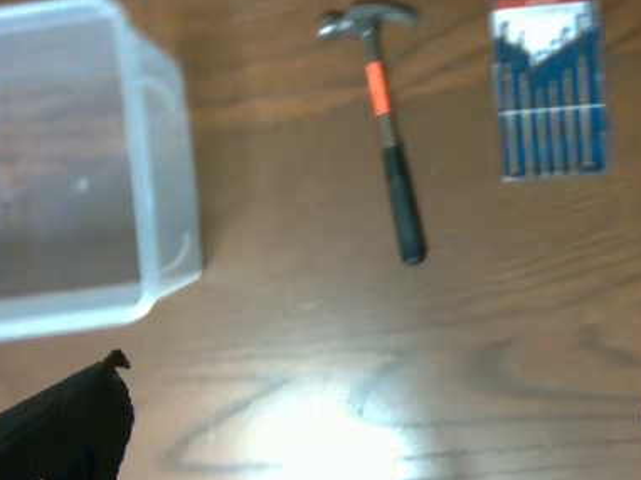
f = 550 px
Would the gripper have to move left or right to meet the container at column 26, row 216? Left
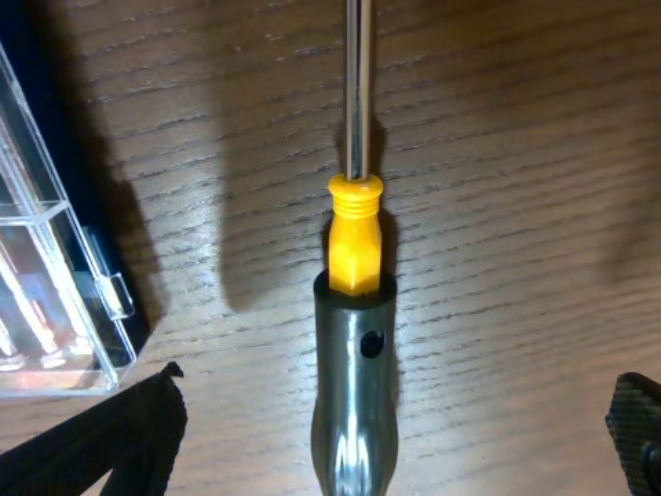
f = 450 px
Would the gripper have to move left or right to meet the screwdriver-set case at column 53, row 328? Left
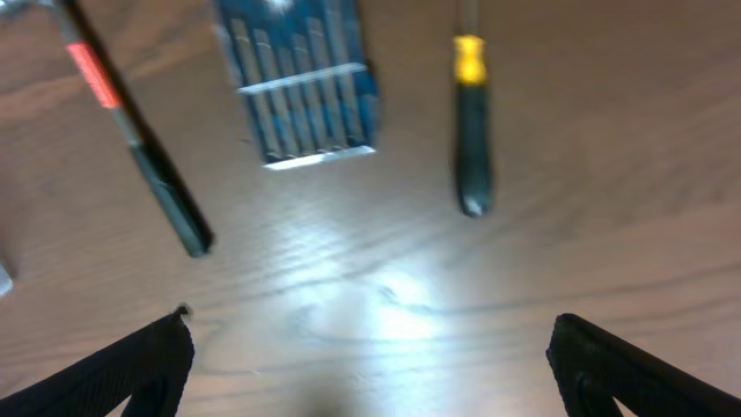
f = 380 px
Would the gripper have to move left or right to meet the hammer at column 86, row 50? Left
